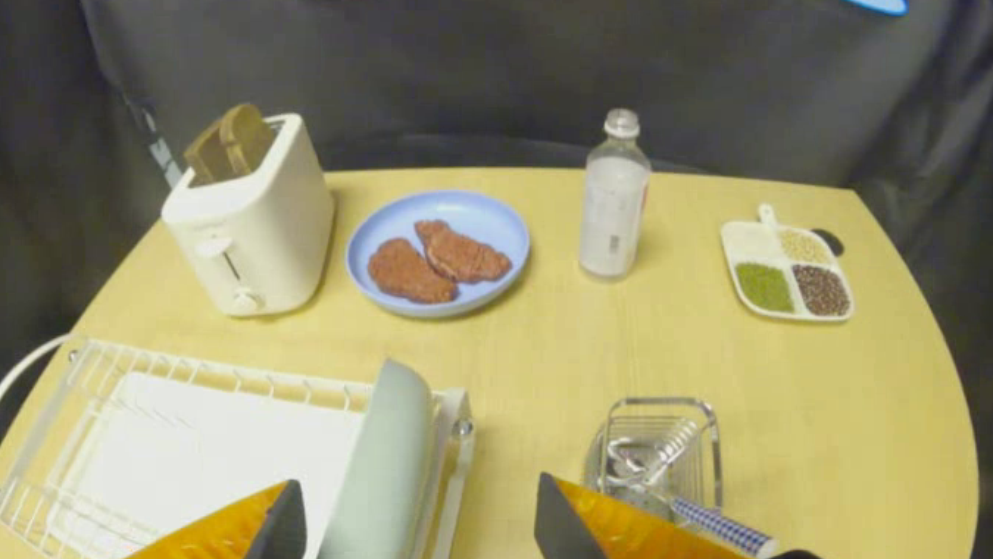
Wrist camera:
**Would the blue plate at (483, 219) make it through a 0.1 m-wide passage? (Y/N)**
N

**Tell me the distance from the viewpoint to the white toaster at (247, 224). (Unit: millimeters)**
446 mm

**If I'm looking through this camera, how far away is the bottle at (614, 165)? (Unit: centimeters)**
40.4 cm

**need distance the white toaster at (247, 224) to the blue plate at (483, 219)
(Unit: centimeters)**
28.7 cm

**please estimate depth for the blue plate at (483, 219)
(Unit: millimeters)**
590 mm

